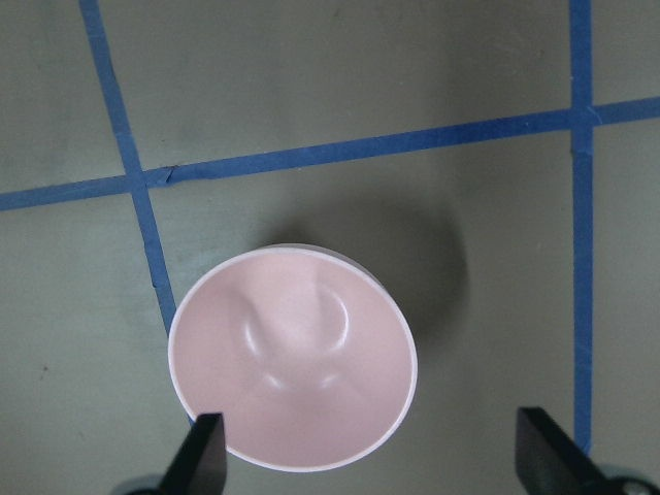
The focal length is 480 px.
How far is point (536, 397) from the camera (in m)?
0.28
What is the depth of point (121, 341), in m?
0.29
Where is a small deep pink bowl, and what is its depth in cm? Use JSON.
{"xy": [292, 342], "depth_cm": 27.9}
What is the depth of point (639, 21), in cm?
21.9
